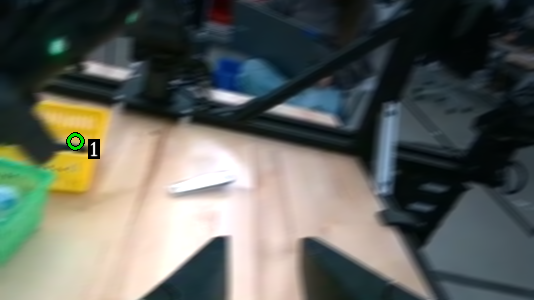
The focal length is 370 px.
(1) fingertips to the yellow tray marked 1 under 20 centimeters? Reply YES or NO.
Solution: NO
